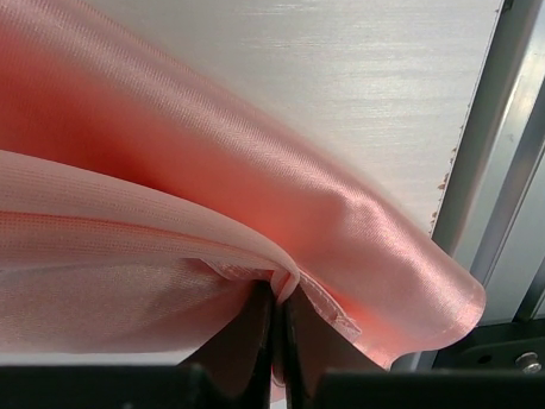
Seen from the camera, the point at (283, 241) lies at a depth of one hundred thirty-three millimetres.
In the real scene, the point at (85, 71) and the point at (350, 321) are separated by one hundred eight millimetres, point to point.
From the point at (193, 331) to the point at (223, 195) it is forty-eight millimetres.
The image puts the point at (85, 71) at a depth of one hundred two millimetres.
